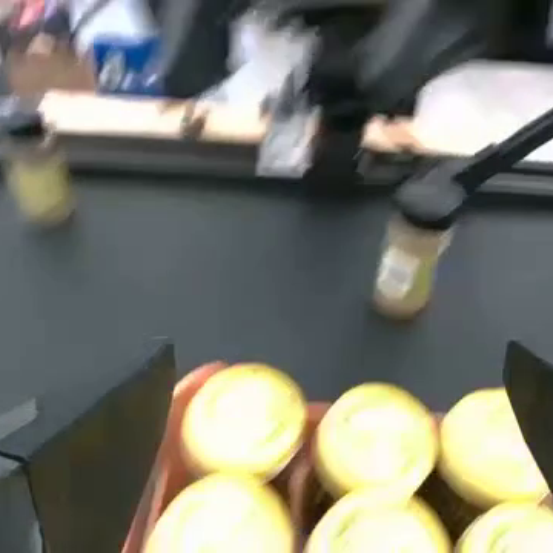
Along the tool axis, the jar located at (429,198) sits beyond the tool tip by 25.7 cm.
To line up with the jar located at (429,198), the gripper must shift right.
